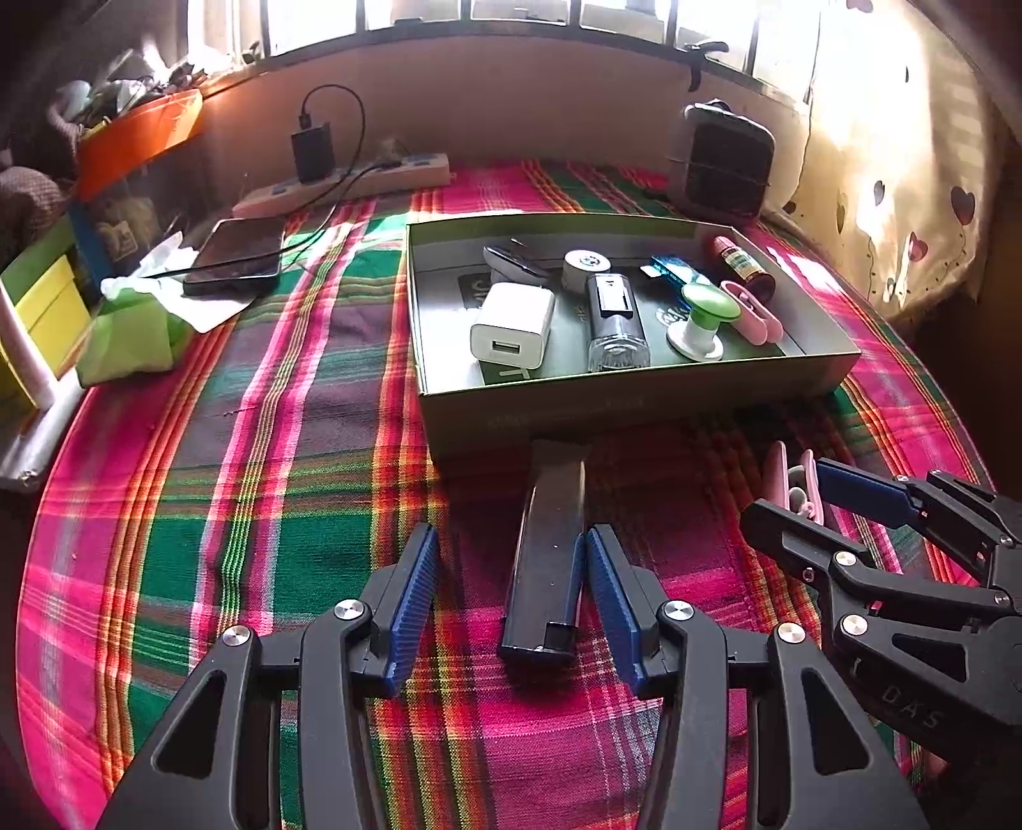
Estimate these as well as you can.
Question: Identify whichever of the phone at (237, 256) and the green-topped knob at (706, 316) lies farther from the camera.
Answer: phone

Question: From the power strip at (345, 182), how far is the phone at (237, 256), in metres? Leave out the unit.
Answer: 0.176

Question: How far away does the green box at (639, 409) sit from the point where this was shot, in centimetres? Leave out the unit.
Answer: 14.8

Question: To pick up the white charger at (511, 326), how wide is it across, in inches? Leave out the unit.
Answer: 1.3

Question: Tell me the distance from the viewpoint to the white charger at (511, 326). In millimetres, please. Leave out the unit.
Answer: 163

